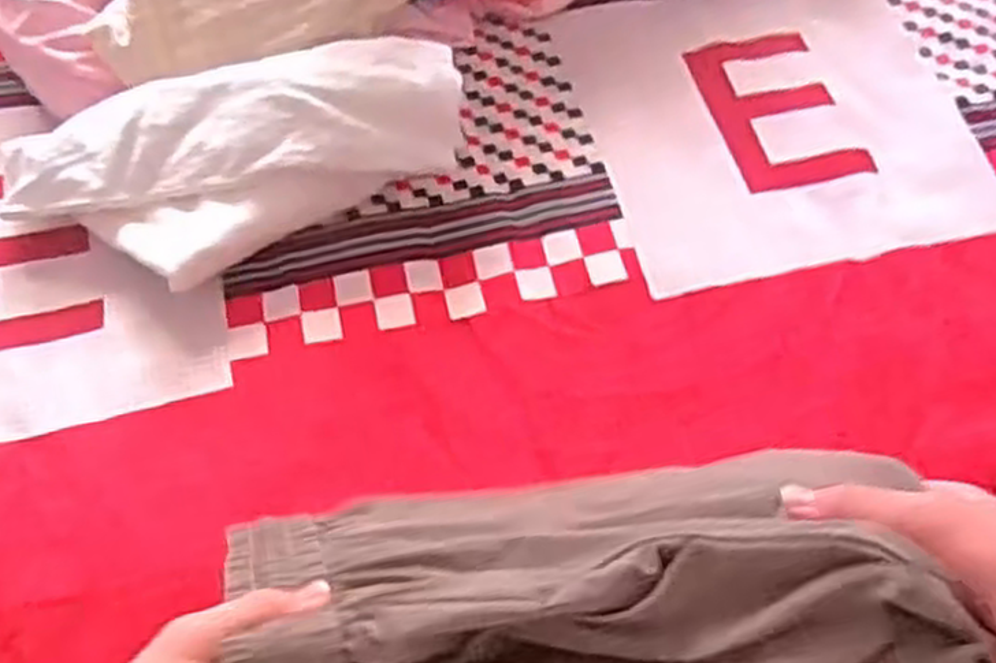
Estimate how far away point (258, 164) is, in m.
0.707
